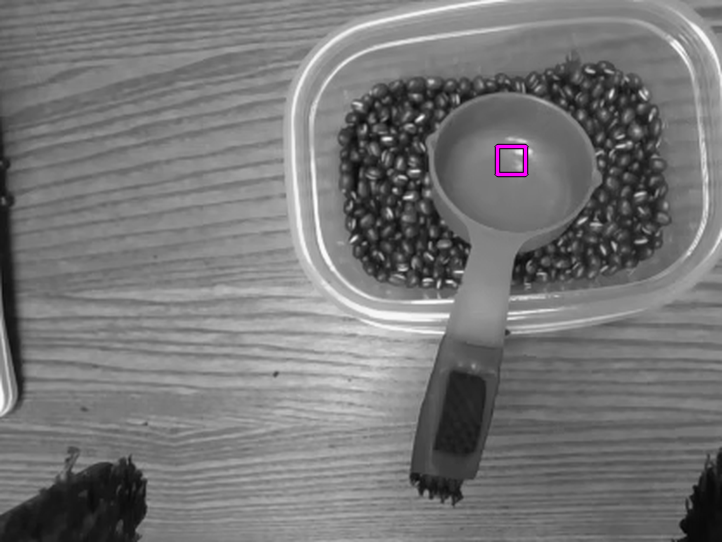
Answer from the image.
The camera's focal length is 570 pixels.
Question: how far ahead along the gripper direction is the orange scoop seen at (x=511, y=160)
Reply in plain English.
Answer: 16.1 centimetres more.

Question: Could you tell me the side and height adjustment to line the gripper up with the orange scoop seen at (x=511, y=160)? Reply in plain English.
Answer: Shift it 3.6 centimetres right and 2.2 centimetres up.

